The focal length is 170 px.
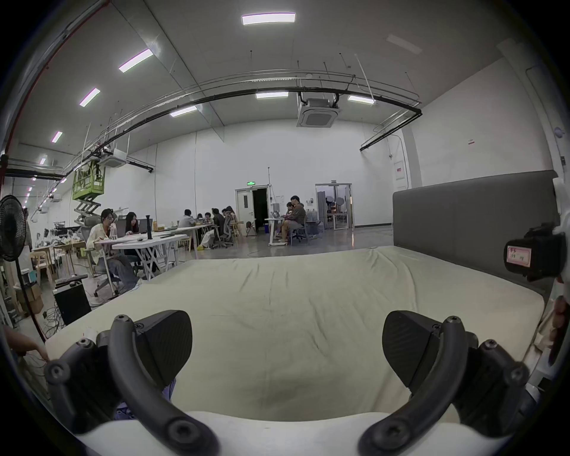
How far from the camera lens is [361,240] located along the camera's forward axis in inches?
180.72

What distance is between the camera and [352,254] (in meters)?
1.284

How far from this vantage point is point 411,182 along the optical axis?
5.945 metres

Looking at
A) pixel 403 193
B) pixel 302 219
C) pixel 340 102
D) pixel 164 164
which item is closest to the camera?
pixel 403 193

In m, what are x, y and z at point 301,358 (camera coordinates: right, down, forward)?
(0.040, 0.326, 0.344)

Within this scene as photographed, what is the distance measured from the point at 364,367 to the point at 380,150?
9.168 meters

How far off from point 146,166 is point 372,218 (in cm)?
1120.5

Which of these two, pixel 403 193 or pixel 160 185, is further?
pixel 160 185

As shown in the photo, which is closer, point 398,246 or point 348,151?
point 398,246

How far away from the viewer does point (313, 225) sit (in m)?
6.250

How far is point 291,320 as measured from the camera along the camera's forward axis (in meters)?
0.519

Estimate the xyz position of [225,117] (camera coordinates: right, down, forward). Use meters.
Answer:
(-2.599, -4.854, 6.045)

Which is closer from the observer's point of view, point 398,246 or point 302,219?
point 398,246

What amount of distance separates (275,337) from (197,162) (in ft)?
26.971

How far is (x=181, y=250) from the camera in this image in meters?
4.630

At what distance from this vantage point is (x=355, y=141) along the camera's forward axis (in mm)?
6965

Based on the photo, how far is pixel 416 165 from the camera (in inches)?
230.54

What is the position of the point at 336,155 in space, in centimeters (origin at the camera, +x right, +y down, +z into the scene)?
(235.5, -335.4, 703.9)

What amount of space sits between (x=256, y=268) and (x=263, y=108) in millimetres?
7052

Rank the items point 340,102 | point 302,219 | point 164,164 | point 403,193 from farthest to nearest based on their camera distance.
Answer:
point 164,164 → point 340,102 → point 302,219 → point 403,193

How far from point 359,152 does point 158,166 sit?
9.938 metres

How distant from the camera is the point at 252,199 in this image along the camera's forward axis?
7127 millimetres

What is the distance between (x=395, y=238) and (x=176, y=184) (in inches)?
333.90
